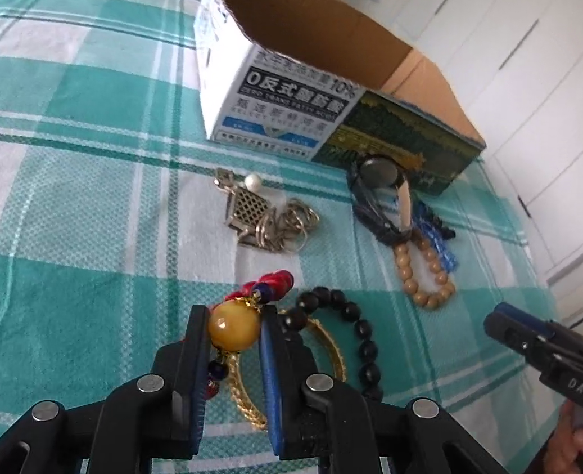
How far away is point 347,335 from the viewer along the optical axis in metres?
0.20

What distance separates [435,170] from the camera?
1.060 ft

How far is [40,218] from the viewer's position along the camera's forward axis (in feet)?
0.45

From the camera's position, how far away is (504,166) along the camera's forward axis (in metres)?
1.82

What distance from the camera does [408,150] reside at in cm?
28.6

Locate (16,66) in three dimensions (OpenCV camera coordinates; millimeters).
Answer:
(-197, -128, 173)

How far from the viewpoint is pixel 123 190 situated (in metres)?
0.17

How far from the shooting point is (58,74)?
19.1cm

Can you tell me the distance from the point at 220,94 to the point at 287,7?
20.8cm

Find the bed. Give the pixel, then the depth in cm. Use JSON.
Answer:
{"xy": [10, 193], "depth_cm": 13.2}

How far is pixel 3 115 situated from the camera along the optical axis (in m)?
0.15

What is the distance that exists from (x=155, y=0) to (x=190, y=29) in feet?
0.28

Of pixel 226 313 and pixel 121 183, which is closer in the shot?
pixel 226 313

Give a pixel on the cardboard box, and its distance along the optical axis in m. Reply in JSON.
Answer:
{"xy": [308, 103], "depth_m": 0.221}

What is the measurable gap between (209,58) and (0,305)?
21.1 cm

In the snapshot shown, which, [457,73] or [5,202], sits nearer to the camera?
[5,202]

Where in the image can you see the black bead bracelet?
[353, 334]

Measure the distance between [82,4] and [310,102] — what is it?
282 mm

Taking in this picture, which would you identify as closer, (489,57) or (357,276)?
(357,276)

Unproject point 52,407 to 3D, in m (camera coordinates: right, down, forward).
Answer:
(-0.049, 0.038, 0.054)
